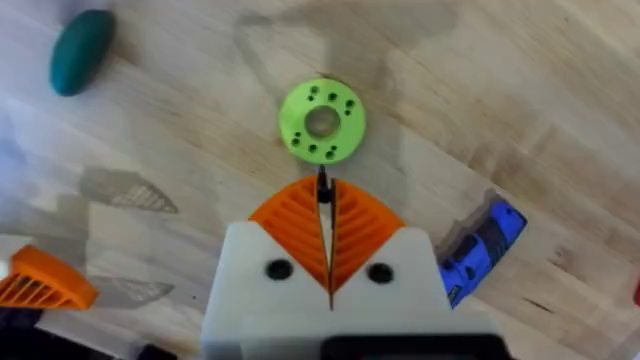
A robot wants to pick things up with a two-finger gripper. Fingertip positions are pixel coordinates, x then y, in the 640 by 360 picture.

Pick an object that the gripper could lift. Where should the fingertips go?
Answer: [[326, 165], [360, 88]]

